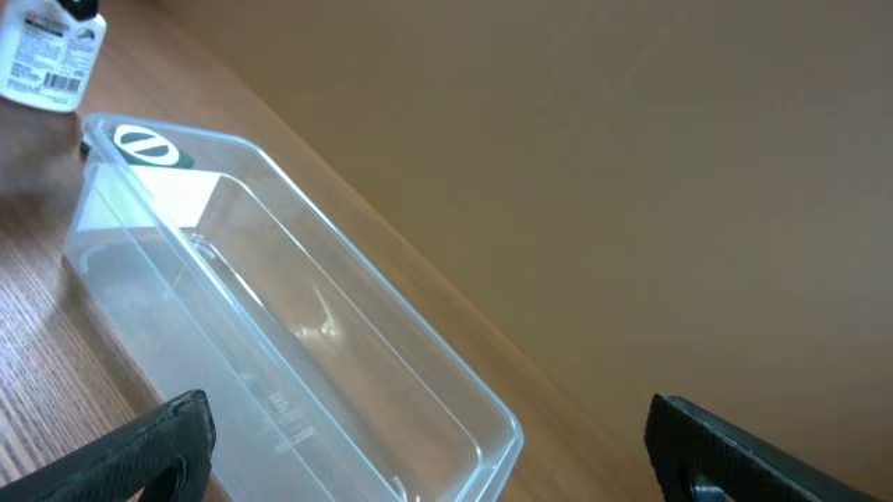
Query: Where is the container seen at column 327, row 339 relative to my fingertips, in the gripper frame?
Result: left: 101 millimeters, then down: 161 millimeters, then forward: 250 millimeters
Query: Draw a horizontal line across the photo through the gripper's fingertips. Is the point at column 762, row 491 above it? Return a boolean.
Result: false
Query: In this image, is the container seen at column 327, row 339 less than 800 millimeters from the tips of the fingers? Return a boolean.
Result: true
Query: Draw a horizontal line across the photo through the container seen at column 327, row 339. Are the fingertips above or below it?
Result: below
